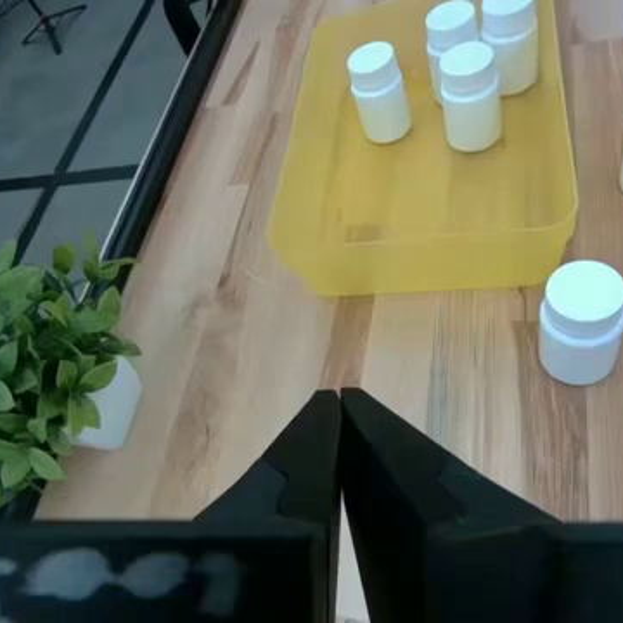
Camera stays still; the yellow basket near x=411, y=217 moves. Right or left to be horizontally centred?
Left
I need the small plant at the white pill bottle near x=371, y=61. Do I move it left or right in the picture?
Right
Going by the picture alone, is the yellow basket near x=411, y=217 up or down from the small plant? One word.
Up
